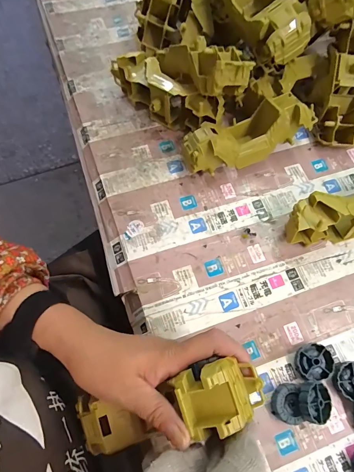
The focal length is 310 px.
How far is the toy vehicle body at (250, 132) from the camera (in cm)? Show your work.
Opposite edges: (184, 161), (312, 110)
True size ≈ 17.8 cm
Size in pixels = √((312 - 184)² + (161 - 110)²) = 138 px
Depth = focal length · true size / size in pixels = 310 · 17.8 / 138 = 40.0 cm
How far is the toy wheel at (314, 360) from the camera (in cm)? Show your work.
Opposite edges: (294, 362), (334, 362)
True size ≈ 4.4 cm
Size in pixels = 334 - 294 = 40 px
Depth = focal length · true size / size in pixels = 310 · 4.4 / 40 = 34.1 cm
